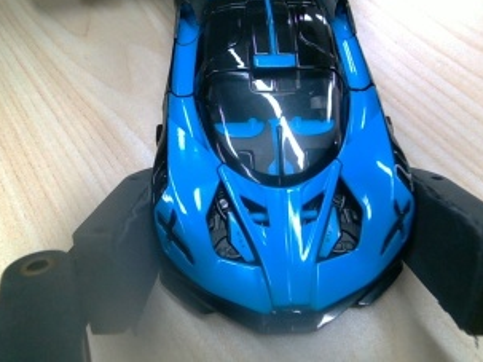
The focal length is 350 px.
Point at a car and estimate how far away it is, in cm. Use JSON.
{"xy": [284, 203], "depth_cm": 7.6}
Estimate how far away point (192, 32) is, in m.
0.10
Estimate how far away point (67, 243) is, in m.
0.10
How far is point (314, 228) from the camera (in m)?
0.07
